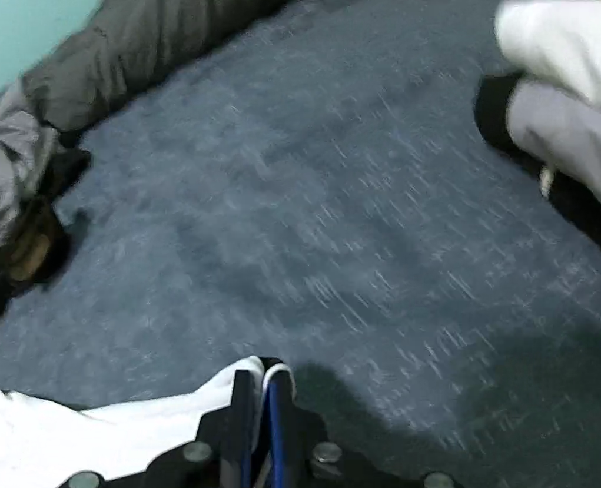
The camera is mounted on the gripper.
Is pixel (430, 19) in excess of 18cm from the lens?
Yes

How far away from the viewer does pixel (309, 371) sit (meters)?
Looks like 0.147m.

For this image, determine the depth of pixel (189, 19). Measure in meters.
It's about 0.483m away.

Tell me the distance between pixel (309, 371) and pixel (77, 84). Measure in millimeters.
Roughly 598mm in a straight line.

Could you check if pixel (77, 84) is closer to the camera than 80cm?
Yes

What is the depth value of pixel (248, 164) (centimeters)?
Depth: 26.8cm.

